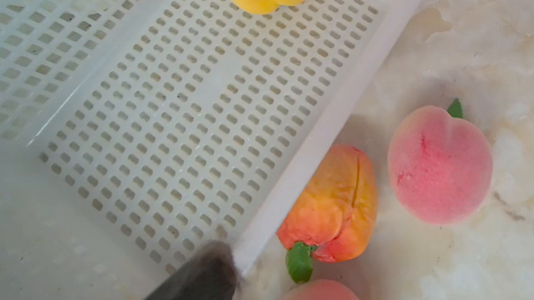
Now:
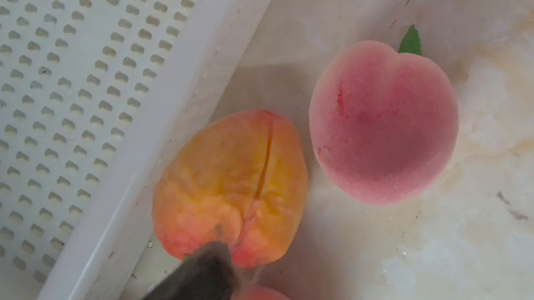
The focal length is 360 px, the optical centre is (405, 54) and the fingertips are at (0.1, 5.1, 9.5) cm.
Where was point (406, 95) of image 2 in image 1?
[464, 145]
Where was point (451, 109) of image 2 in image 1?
[490, 161]
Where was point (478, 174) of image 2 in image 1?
[498, 218]
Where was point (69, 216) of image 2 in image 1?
[185, 210]
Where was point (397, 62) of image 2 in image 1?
[455, 123]
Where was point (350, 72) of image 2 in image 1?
[428, 126]
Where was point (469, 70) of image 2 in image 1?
[496, 137]
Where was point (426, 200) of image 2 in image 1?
[458, 233]
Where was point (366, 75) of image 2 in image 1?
[439, 129]
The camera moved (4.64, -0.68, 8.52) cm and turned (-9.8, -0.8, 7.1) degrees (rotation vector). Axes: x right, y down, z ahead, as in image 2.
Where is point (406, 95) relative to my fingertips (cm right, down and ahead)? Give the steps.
Match in image 1: (464, 145)
Lens distortion: small
Without the rotation = (464, 145) rotated by (9.8, 0.8, -7.1) degrees = (474, 74)
Disparity in x = 474 - 406 = 68 px
Pixels from centre = 474 - 405 = 69 px
Depth = (focal length * move right - pixels from centre * move ahead) / disparity = (360 * 4.64 - 69 * 8.52) / 68 = (1670.4 - 587.88) / 68 = 1082.52 / 68 = 15.9 cm
Right of the camera = (x - centre x) * depth / focal length = (406 - 405) * 15.9 / 360 = 0.0 cm
Down from the camera = (y - centre y) * depth / focal length = (95 - 54) * 15.9 / 360 = 1.8 cm
Offset = (right, down, depth) - fingertips = (0.0, 1.8, 15.9) - (0.1, 5.1, 9.5) = (-0.1, -3.3, 6.4) cm
Between the fingers? no
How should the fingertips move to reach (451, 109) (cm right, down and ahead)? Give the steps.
Match in image 1: (490, 161)
Lens distortion: small
Without the rotation = (490, 161) rotated by (9.8, 0.8, -7.1) degrees = (501, 86)
Disparity in x = 501 - 451 = 50 px
Pixels from centre = 501 - 405 = 96 px
Depth = (focal length * move right - pixels from centre * move ahead) / disparity = (360 * 4.64 - 96 * 8.52) / 50 = (1670.4 - 817.92) / 50 = 852.48 / 50 = 17.0 cm
Right of the camera ≈ 2.2 cm
Down from the camera ≈ 2.4 cm
Offset = (right, down, depth) - fingertips = (2.2, 2.4, 17.0) - (0.1, 5.1, 9.5) = (2.1, -2.7, 7.5) cm
Between the fingers? no
